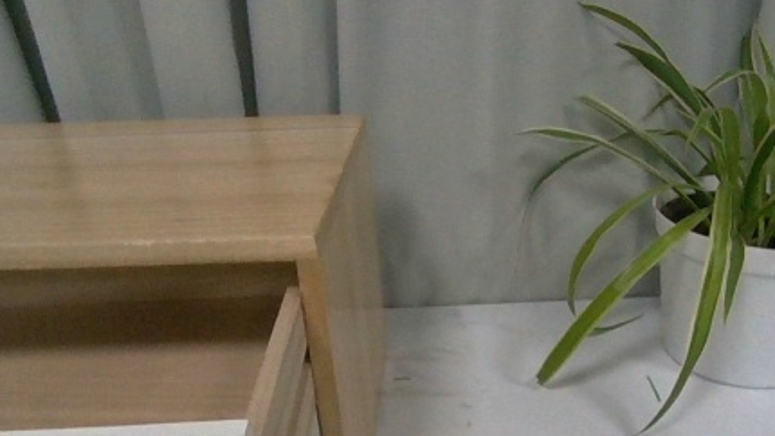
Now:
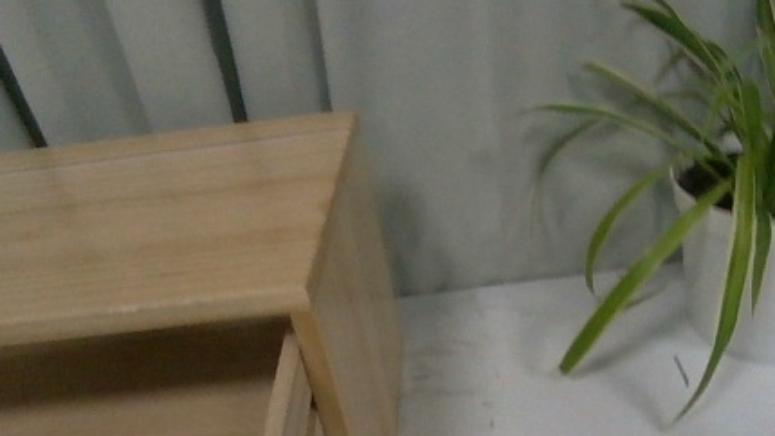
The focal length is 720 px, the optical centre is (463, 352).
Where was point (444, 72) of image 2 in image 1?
[448, 92]
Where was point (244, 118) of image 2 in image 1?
[256, 114]
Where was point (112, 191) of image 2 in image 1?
[128, 159]
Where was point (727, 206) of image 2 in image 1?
[704, 231]
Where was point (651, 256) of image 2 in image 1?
[630, 272]
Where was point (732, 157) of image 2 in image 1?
[710, 192]
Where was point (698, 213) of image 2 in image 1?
[677, 235]
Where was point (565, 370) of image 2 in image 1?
[541, 380]
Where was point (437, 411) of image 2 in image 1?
[416, 409]
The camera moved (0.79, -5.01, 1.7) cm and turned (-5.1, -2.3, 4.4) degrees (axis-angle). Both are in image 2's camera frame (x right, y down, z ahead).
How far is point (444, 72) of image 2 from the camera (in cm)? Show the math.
In image 1: (448, 92)
Lens distortion: small
Without the rotation = (448, 92) rotated by (5.1, 2.3, -4.4) degrees = (454, 18)
Disparity in y = 18 − 72 = -54 px
Pixels from centre = 18 − 352 = -334 px
Depth = (focal length × move down − pixels from centre × move ahead) ÷ disparity = (720 × (-5.01) − (-334) × 1.7) ÷ (-54) = (-3607.2 − (-567.8)) ÷ (-54) = -3039.4 ÷ (-54) = 56.3 cm
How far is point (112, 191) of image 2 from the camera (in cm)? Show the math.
In image 1: (128, 159)
Lens distortion: small
Without the rotation = (128, 159) rotated by (5.1, 2.3, -4.4) degrees = (138, 119)
Disparity in y = 119 − 191 = -72 px
Pixels from centre = 119 − 352 = -233 px
Depth = (focal length × move down − pixels from centre × move ahead) ÷ disparity = (720 × (-5.01) − (-233) × 1.7) ÷ (-72) = (-3607.2 − (-396.1)) ÷ (-72) = -3211.1 ÷ (-72) = 44.6 cm
